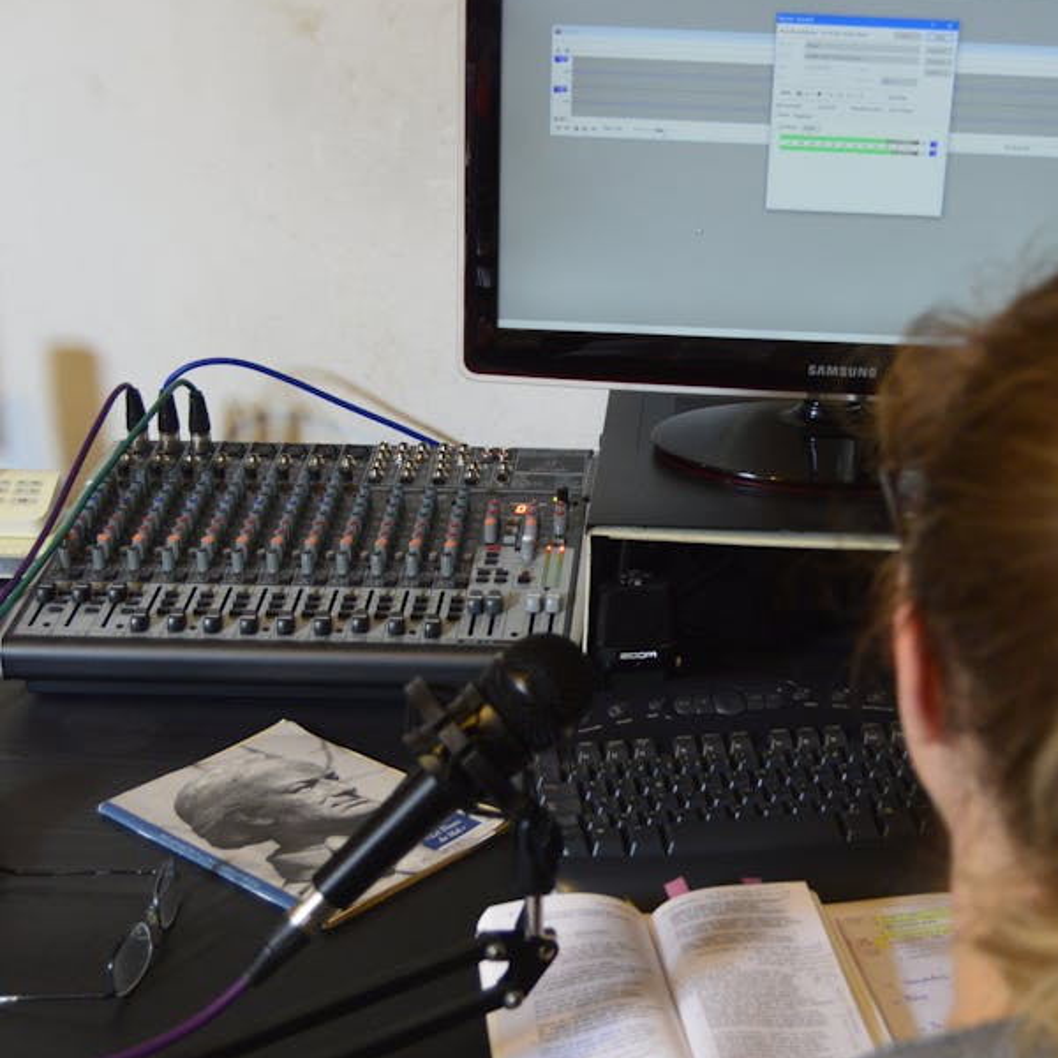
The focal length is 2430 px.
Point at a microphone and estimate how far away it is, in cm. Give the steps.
Pixel: (452, 771)
Edge pixels: (249, 974), (575, 648)
Span in pixels = sqrt((575 - 249)**2 + (974 - 648)**2) = 461 px
Physical span ~ 23.6 cm
Depth = focal length * physical span / span in pixels = 2430 * 23.6 / 461 = 124.4 cm
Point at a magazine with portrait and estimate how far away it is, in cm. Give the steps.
Pixel: (283, 815)
Edge pixels: (104, 803), (498, 831)
Span in pixels = sqrt((498 - 104)**2 + (831 - 803)**2) = 395 px
Physical span ~ 24.1 cm
Depth = focal length * physical span / span in pixels = 2430 * 24.1 / 395 = 148.3 cm
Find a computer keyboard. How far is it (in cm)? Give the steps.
Pixel: (743, 792)
Edge pixels: (535, 782), (924, 797)
Span in pixels = sqrt((924 - 535)**2 + (797 - 782)**2) = 389 px
Physical span ~ 24.0 cm
Depth = focal length * physical span / span in pixels = 2430 * 24.0 / 389 = 149.9 cm
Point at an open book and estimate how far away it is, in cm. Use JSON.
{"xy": [699, 1004], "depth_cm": 134.3}
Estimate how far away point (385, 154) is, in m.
1.896
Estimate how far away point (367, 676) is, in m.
1.578
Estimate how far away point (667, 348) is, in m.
1.708
